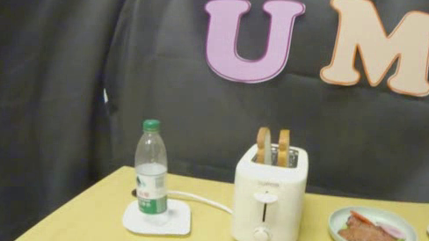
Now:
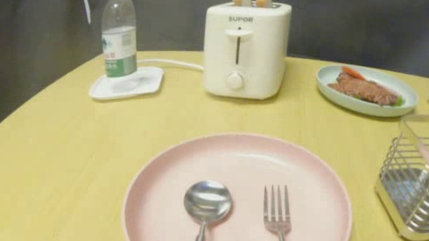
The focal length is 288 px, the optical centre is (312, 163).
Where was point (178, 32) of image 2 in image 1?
[199, 156]
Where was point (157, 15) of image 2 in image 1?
[179, 136]
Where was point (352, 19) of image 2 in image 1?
[357, 150]
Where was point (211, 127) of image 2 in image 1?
out of view
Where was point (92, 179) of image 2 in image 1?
out of view
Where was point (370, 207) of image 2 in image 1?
out of view
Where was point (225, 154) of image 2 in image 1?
out of view
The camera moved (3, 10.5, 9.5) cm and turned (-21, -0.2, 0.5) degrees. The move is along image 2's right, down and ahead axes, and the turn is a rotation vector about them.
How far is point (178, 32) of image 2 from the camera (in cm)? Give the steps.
Match in image 1: (199, 156)
Lens distortion: too large to triangulate
Depth by eye ~ 71.9 cm
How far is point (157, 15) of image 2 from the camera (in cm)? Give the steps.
Match in image 1: (179, 136)
Lens distortion: too large to triangulate
Depth by eye ~ 67.3 cm
